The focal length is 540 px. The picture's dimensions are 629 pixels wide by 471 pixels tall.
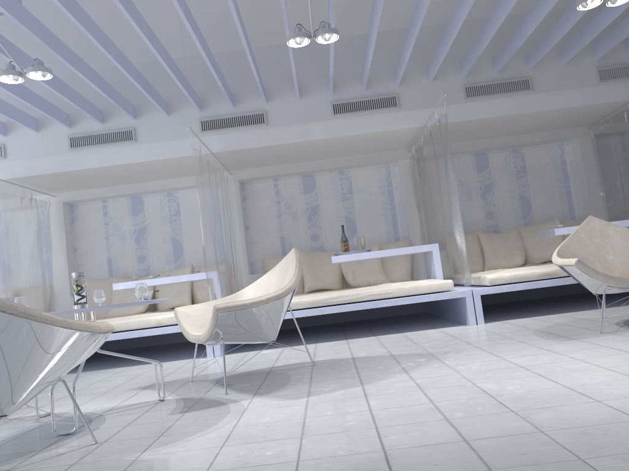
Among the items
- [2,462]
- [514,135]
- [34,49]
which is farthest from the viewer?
[514,135]

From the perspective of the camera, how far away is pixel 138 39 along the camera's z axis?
532 centimetres

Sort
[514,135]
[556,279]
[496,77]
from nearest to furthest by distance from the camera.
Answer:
[556,279] < [496,77] < [514,135]

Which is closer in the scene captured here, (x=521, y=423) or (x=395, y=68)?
(x=521, y=423)

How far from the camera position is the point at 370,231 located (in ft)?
22.4

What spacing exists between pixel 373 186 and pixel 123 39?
130 inches

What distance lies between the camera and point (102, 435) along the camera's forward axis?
7.41 ft

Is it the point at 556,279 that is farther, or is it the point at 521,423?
the point at 556,279

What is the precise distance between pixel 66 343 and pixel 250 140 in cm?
414

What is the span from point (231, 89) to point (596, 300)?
428 centimetres

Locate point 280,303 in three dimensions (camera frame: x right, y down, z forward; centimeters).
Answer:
(-19, 37, 297)

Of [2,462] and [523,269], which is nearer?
[2,462]

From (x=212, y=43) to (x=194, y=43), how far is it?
0.18 meters

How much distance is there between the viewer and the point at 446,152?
4.68 metres

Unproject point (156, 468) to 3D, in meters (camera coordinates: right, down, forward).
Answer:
(-0.50, 0.74, 1.73)

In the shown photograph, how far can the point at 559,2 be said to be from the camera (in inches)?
222

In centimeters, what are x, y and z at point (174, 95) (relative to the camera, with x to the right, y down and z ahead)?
(-149, -149, 579)

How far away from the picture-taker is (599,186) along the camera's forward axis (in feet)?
21.7

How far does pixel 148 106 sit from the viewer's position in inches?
228

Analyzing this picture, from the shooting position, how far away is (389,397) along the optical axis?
7.56 feet

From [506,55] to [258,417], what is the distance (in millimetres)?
4522

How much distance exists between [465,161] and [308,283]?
2526mm

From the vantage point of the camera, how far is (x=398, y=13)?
545 cm
